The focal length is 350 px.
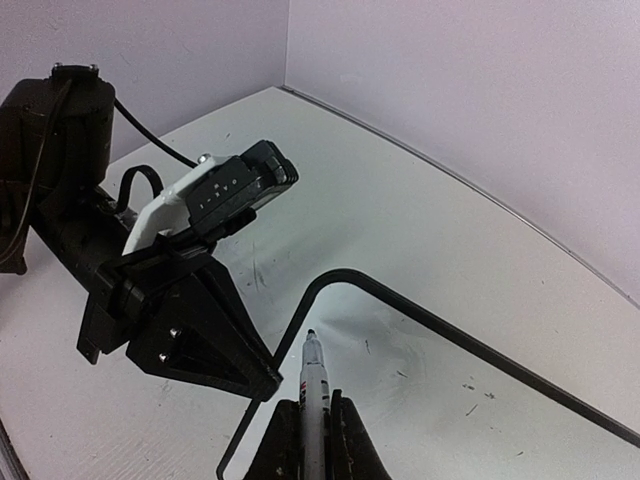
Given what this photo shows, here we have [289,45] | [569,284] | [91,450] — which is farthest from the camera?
[289,45]

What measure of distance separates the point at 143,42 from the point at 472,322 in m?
0.62

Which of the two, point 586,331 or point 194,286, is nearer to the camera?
point 194,286

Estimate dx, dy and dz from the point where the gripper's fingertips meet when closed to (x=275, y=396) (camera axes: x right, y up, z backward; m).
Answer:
(-0.024, -0.039, -0.094)

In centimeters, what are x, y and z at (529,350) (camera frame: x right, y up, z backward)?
(26.2, -13.1, -34.5)

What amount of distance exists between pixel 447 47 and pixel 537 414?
0.53m

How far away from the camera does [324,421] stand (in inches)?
3.30

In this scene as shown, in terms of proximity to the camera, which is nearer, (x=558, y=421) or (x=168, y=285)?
(x=168, y=285)

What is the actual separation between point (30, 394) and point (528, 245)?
2.240 ft

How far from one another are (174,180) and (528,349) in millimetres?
534

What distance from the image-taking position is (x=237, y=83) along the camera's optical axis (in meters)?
0.66

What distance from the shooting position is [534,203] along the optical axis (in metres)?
0.50

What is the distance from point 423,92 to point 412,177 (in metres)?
0.16

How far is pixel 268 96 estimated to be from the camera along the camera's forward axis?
2.217ft

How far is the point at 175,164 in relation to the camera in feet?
1.66

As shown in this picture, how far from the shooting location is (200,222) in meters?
0.16

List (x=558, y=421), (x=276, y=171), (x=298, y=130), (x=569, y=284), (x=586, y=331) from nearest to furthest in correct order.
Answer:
(x=276, y=171), (x=558, y=421), (x=586, y=331), (x=569, y=284), (x=298, y=130)

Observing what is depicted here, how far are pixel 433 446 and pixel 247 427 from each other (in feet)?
0.62

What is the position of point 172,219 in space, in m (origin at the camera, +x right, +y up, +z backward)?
(-0.072, 0.012, -0.168)

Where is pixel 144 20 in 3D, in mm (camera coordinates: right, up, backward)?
(-263, 346, -418)

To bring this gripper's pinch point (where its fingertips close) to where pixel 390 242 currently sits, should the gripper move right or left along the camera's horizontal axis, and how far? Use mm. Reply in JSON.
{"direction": "right", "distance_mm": 99}

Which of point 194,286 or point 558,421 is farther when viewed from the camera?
point 558,421

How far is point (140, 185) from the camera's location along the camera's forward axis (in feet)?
1.55

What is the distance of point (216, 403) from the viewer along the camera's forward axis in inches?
11.40

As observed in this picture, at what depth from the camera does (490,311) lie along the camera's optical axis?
0.38m

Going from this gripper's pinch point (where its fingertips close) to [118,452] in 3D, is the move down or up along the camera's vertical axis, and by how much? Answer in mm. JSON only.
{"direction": "down", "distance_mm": 143}

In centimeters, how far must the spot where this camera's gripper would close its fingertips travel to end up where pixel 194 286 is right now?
10.2
